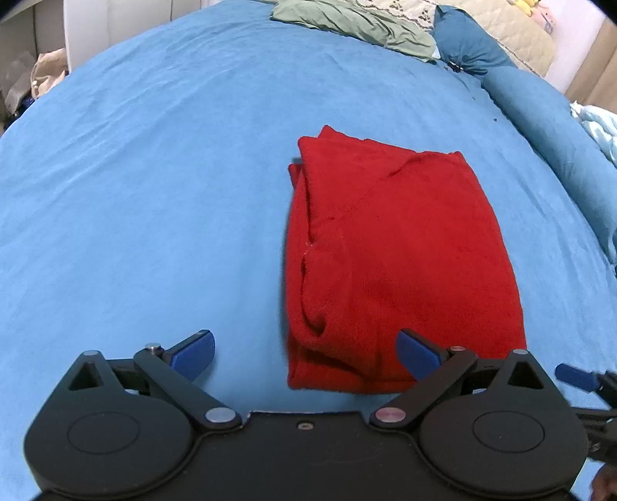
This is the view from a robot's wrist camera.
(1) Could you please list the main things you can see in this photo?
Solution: A folded red cloth, a blue bed sheet, blue pillows, a greyish-green cloth and a black gripper with blue pads.
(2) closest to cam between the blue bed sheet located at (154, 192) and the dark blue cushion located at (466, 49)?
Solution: The blue bed sheet
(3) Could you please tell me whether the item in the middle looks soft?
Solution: Yes, it does.
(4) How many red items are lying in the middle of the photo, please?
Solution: Just one.
